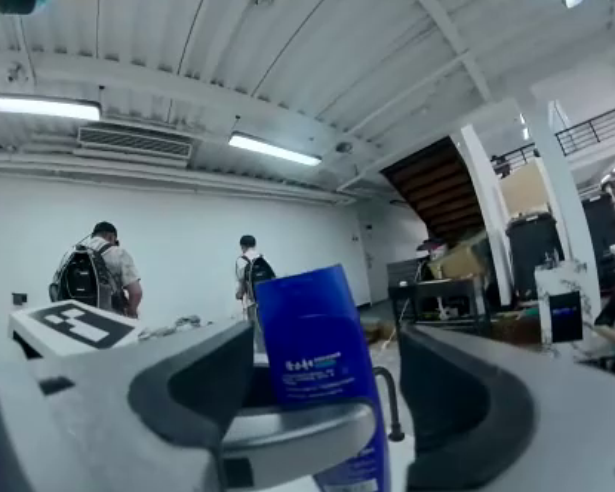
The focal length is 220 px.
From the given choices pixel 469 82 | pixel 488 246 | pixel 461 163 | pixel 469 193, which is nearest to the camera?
pixel 469 82

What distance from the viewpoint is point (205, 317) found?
284.6 centimetres

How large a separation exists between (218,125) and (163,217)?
1.415m

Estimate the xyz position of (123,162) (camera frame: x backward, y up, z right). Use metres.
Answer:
(-2.063, 0.884, -2.114)

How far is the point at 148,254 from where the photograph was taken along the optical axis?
2567mm

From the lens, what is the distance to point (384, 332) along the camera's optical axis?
3144 millimetres

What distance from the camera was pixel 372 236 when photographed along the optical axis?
481.1 cm

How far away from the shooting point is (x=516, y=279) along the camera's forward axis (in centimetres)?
193.9

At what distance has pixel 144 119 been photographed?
183.6 cm

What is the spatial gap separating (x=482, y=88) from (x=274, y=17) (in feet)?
6.884

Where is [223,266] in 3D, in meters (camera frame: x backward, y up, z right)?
(-3.092, -0.293, -1.185)

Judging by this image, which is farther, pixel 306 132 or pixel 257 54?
pixel 306 132

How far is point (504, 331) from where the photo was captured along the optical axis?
183.2 centimetres

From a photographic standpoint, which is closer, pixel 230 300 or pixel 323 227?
pixel 230 300

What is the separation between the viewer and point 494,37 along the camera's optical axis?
109.0 centimetres

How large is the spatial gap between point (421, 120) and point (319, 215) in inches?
95.68

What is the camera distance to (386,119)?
2371 mm

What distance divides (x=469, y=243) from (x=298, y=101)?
247.5 cm

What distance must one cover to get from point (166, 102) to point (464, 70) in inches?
118.26

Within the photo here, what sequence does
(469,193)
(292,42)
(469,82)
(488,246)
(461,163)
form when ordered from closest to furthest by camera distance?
1. (292,42)
2. (469,82)
3. (488,246)
4. (461,163)
5. (469,193)

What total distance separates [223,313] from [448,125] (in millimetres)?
3803

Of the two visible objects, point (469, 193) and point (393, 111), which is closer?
point (393, 111)

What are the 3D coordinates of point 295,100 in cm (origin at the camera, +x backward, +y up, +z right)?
(-197.4, 146.2, -14.0)
